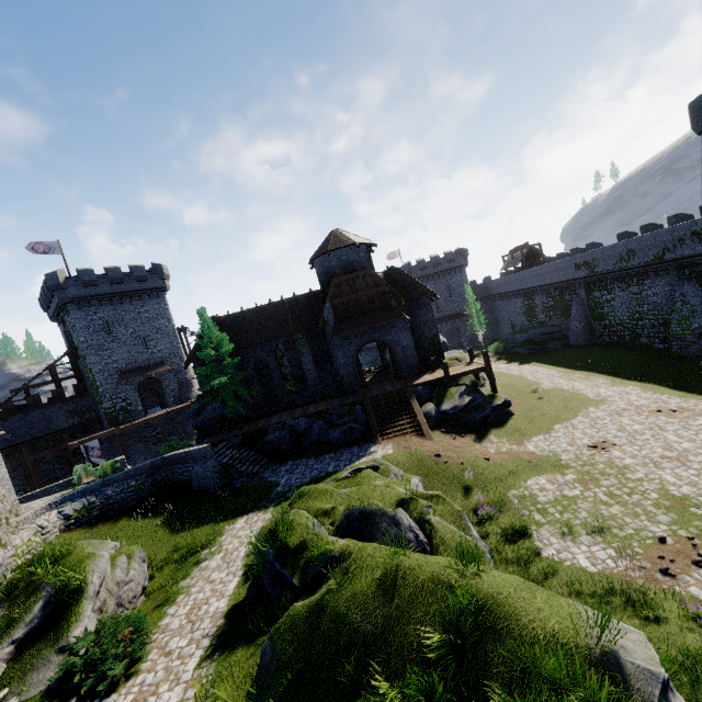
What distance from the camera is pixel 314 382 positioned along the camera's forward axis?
3031cm

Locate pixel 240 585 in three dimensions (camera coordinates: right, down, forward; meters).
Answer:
(-3.49, 7.42, 11.12)

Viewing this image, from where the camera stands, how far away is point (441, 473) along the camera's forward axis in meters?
17.9

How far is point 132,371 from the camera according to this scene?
39.8 meters

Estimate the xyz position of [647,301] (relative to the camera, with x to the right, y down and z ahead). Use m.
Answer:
(27.21, -4.58, 32.19)

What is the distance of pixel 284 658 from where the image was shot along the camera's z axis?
718 cm

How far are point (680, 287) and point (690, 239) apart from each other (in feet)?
12.4

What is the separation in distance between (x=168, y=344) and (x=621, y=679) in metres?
46.4

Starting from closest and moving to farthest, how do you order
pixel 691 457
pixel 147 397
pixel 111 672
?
pixel 111 672 → pixel 691 457 → pixel 147 397

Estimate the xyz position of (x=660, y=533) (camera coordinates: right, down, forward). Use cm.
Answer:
(1030, 607, 1166)

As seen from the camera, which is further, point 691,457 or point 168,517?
point 168,517

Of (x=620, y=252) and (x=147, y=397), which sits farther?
(x=147, y=397)

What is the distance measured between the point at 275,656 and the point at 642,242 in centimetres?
3887

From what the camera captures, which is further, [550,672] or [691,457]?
[691,457]

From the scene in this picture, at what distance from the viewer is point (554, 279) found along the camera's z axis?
44031 mm

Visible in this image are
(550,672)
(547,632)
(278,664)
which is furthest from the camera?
(278,664)

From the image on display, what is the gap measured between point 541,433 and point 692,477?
751cm

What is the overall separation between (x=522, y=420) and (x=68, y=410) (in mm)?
43542

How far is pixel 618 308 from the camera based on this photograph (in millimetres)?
35875

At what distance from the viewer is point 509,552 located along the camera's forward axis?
41.7 feet

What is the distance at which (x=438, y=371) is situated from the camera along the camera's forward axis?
2698 centimetres

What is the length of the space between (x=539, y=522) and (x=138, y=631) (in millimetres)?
13864

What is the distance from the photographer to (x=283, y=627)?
7676 millimetres
